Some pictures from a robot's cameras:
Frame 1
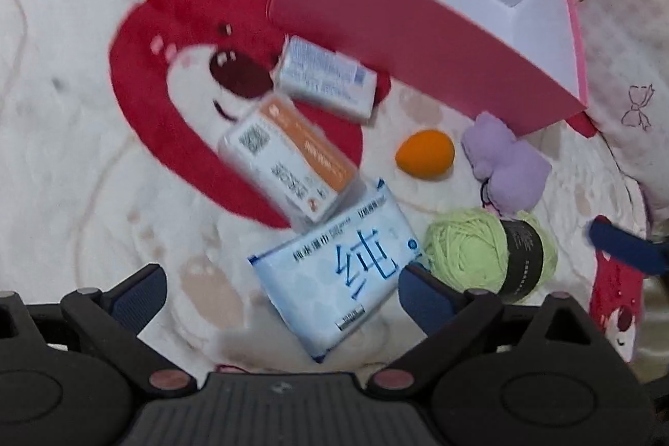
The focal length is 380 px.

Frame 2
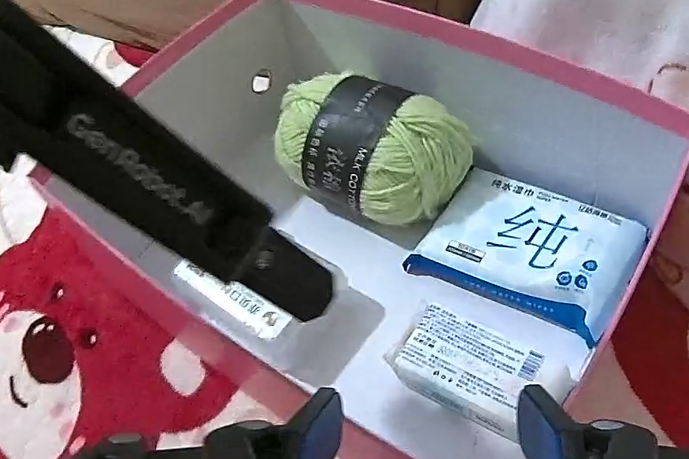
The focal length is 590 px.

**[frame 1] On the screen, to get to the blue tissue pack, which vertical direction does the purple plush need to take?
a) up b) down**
b

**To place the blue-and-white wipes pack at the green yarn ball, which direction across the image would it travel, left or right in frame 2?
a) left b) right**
a

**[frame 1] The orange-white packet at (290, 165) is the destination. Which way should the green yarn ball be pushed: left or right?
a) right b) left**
b

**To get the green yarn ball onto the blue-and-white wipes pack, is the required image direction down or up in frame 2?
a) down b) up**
a

